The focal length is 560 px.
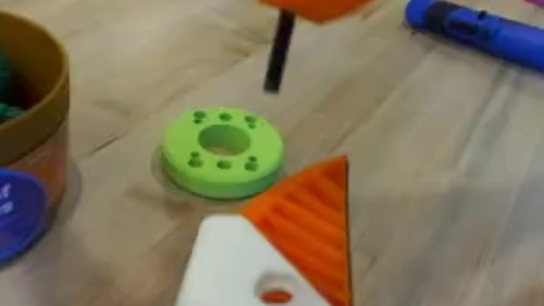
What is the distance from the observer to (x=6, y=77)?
356 mm

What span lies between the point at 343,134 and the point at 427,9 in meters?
0.267

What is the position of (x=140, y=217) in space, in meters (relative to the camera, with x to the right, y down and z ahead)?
(-0.083, 0.042, 0.375)

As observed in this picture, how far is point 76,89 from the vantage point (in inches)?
18.78

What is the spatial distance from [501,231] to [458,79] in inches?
9.09

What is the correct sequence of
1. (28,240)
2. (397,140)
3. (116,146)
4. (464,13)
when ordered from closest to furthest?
(28,240)
(116,146)
(397,140)
(464,13)

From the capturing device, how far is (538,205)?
43.2 cm

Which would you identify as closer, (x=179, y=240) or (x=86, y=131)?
(x=179, y=240)

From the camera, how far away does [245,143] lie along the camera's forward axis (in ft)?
1.405

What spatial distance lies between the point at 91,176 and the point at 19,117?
12.4 cm

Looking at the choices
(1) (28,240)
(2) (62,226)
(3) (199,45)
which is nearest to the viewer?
(1) (28,240)

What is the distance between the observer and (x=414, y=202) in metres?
0.418

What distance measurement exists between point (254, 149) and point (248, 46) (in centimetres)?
19.3

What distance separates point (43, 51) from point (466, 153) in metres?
0.336

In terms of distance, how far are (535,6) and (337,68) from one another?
0.432 meters

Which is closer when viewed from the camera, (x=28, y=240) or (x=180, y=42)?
(x=28, y=240)

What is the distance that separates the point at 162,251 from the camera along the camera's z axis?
35.5cm

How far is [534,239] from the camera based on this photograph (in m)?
0.401

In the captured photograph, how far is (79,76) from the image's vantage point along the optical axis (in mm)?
494

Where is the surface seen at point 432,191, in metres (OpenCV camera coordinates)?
(0.127, 0.031, 0.431)

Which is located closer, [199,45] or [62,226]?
[62,226]

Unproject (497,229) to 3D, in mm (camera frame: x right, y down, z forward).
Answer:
(170, 58, 404)

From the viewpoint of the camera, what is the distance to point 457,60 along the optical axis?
621 mm
